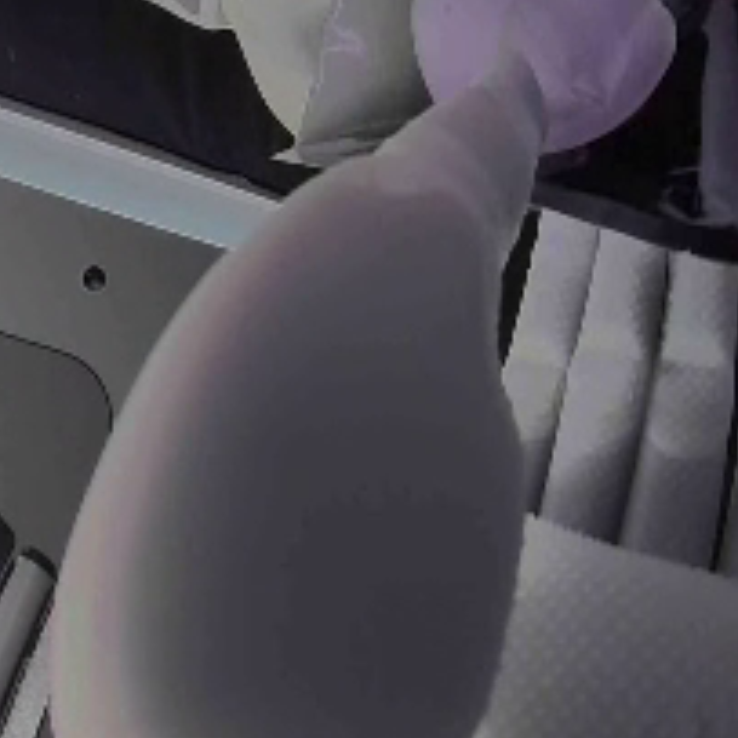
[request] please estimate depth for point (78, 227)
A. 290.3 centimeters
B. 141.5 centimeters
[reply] B
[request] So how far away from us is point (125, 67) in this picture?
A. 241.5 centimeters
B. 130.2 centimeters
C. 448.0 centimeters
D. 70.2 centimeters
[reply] B
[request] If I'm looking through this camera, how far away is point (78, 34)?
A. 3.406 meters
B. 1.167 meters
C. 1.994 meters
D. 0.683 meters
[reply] B
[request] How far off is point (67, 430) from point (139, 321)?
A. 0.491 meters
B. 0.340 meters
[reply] B
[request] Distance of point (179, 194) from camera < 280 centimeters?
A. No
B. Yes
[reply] B
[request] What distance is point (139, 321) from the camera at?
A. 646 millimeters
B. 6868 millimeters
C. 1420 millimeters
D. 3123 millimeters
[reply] C
